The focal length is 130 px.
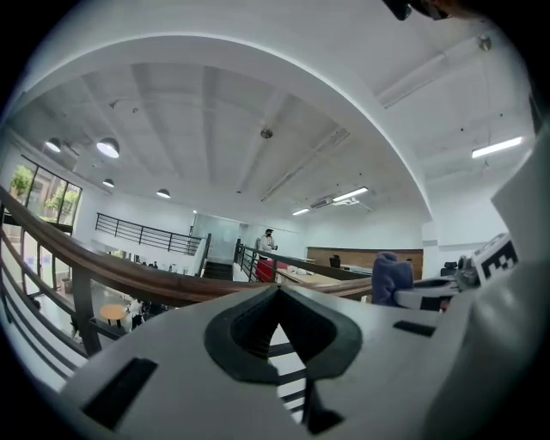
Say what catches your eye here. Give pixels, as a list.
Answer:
- handrail [155, 279]
- cloth [391, 276]

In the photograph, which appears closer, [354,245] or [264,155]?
[264,155]

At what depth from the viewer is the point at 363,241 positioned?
4.285 meters

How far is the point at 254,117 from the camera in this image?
2.318 metres

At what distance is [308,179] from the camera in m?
4.123

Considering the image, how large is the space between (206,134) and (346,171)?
13.038 feet

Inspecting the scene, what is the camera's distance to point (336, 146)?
7.877ft

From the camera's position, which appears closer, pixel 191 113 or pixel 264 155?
pixel 191 113

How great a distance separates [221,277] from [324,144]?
5.719 meters

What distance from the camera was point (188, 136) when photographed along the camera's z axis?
2.826m

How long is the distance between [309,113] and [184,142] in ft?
11.679

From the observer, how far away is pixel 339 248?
17.016 feet

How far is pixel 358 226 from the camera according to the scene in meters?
4.553

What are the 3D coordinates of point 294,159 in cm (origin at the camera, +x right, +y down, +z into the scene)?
(48.3, -174.4, 345.3)

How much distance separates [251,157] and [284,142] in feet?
3.933

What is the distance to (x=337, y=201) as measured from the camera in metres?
3.959

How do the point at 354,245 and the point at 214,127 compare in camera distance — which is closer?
the point at 214,127

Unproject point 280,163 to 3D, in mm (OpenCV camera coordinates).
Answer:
(101, -1736, 3739)
